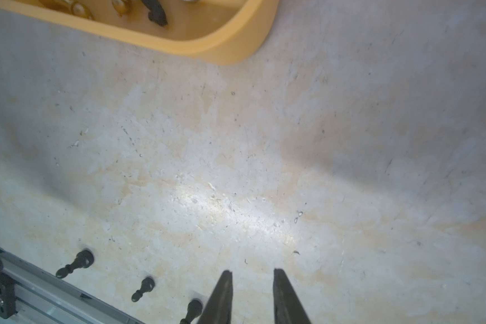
How distant is the pawn at (84, 259) from the gripper fingertips, in centimeters? Leave out the unit.

25.7

